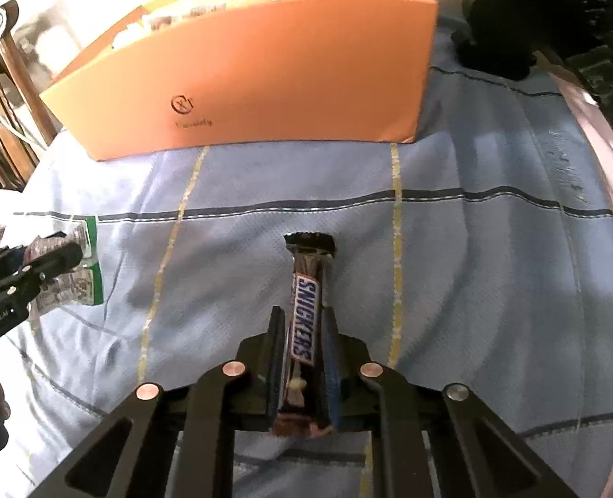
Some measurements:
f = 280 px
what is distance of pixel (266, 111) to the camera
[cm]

It's about 17.6 centimetres away.

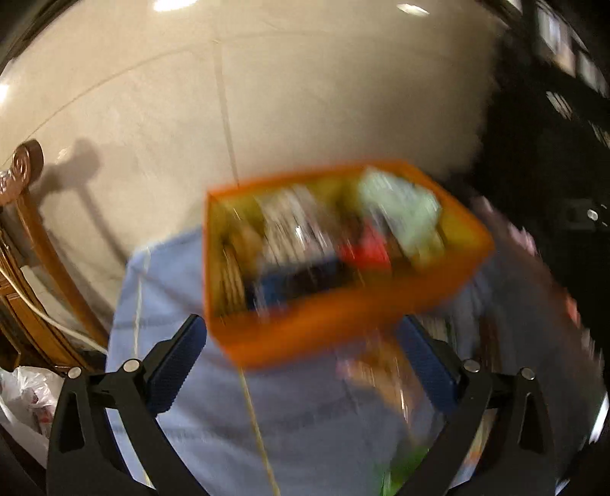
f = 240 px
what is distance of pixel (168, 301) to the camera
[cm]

It's about 29.1 centimetres away.

